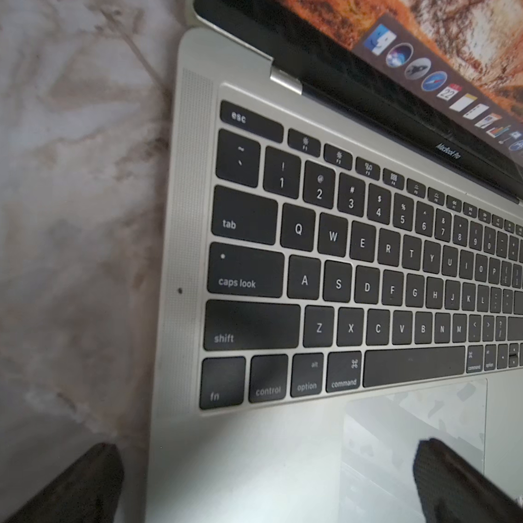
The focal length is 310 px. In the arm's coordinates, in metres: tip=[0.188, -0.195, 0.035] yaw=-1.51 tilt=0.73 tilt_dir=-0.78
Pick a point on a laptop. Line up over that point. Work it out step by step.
Laptop: at (372, 164)
Where the gripper would land: (240, 431)
Offset right in the picture ≈ 0.067 m
Offset up in the picture ≈ 0.099 m
Picture right, in the arm's axes = (cos(yaw), sin(yaw)) = (cos(-1.51), sin(-1.51)) = (0.061, -0.998)
Picture up, in the arm's axes = (-sin(yaw), cos(yaw)) = (0.998, 0.061)
Move = offset right × picture right + offset up × picture up = 0.067 × (0.061, -0.998) + 0.099 × (0.998, 0.061) = (0.103, -0.061) m
Goal = tip + move = (0.188, -0.195) + (0.103, -0.061) = (0.291, -0.256) m
Length of the move = √(0.103² + (-0.061)²) = 0.120 m
Already lined up (within 0.02 m)? 0.120 ≥ 0.02, so no
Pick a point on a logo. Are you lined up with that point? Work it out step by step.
Logo: at (433, 82)
Where the gripper would land: (240, 431)
Offset right in the picture ≈ 0.083 m
Offset up in the picture ≈ 0.130 m
Picture right, in the arm's axes = (cos(yaw), sin(yaw)) = (cos(-1.51), sin(-1.51)) = (0.061, -0.998)
Picture up, in the arm's axes = (-sin(yaw), cos(yaw)) = (0.998, 0.061)
Move = offset right × picture right + offset up × picture up = 0.083 × (0.061, -0.998) + 0.130 × (0.998, 0.061) = (0.135, -0.075) m
Goal = tip + move = (0.188, -0.195) + (0.135, -0.075) = (0.323, -0.270) m
Length of the move = √(0.135² + (-0.075)²) = 0.154 m
Lined up (within 0.02 m)? 0.154 ≥ 0.02, so no
